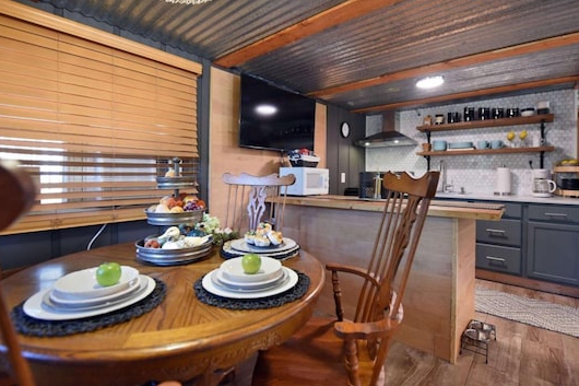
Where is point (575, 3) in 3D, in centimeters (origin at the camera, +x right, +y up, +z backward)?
(182, 121, -180)

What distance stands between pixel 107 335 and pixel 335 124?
3988 millimetres

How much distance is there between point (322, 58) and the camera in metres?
2.68

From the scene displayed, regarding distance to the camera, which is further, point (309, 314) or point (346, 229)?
point (346, 229)

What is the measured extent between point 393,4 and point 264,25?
0.91 metres

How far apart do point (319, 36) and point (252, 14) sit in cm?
61

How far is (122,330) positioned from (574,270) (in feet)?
12.5

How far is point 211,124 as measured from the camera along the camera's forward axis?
275cm

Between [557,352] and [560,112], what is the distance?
2.97 m

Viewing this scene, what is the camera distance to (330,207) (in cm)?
239

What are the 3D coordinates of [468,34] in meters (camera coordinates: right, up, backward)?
(1.39, 1.25, -2.20)

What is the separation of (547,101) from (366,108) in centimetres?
219

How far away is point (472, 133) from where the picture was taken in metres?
4.05

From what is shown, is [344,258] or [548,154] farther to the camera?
[548,154]

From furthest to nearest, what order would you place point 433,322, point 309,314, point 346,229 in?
point 346,229
point 433,322
point 309,314

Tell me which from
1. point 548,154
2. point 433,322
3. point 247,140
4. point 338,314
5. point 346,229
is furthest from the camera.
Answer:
point 548,154

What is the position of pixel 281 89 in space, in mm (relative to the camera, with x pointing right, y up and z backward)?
(-101, 1203, -3215)

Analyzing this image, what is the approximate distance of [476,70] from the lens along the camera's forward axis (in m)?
2.93

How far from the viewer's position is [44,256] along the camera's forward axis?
1865 mm

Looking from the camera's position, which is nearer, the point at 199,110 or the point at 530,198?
the point at 199,110

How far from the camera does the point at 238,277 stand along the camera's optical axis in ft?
3.10

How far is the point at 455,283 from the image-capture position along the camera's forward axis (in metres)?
1.84

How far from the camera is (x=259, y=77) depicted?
320cm
